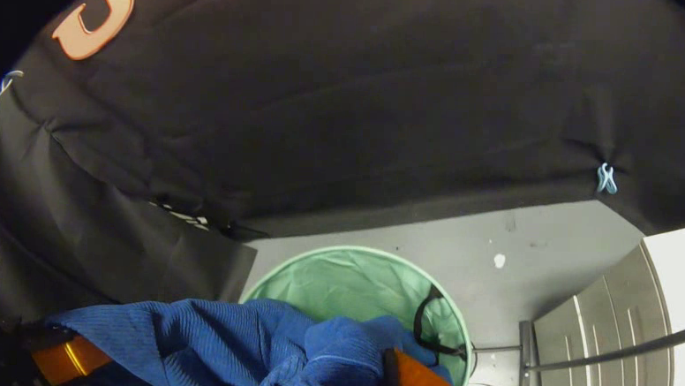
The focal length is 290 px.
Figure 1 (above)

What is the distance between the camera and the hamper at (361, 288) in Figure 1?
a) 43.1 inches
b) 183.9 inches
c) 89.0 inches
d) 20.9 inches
d) 20.9 inches
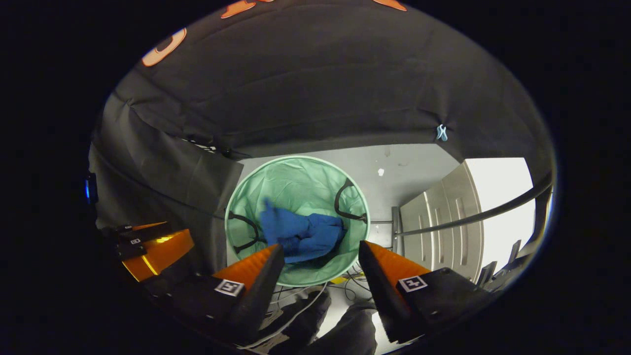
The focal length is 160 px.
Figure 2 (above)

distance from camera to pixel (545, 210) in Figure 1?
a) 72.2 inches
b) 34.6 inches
b) 34.6 inches
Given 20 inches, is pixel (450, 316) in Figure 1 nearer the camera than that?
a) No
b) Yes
b) Yes
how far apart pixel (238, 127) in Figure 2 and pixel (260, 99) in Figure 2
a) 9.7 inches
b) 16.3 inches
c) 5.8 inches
a) 9.7 inches
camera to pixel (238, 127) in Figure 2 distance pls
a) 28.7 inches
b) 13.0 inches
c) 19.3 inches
a) 28.7 inches
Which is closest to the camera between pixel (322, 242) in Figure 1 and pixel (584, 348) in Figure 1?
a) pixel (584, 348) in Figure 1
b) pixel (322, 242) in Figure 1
a) pixel (584, 348) in Figure 1
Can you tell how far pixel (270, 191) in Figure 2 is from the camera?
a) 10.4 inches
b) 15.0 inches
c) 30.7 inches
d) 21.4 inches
d) 21.4 inches
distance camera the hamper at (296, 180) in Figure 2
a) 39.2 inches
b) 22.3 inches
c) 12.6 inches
b) 22.3 inches
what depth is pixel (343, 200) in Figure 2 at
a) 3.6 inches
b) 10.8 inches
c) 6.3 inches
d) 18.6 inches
d) 18.6 inches
